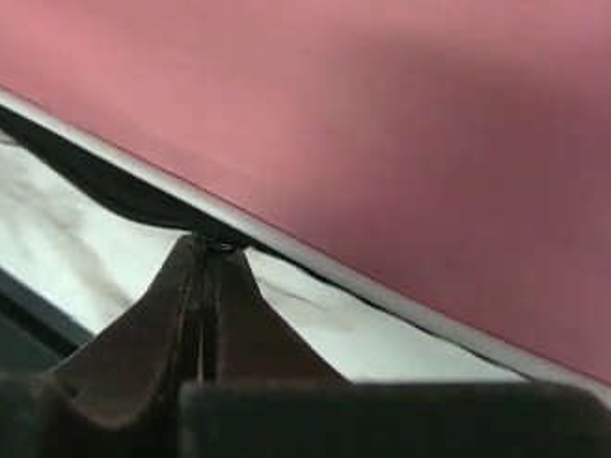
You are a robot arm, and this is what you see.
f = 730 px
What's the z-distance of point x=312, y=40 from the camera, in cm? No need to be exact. That's 12 cm.
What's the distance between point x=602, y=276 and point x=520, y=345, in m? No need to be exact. Somewhere around 0.02 m.
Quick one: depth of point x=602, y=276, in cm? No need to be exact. 12 cm.
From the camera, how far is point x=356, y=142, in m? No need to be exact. Approximately 0.12 m.
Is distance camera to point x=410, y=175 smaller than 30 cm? yes
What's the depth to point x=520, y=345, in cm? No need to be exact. Approximately 13 cm.
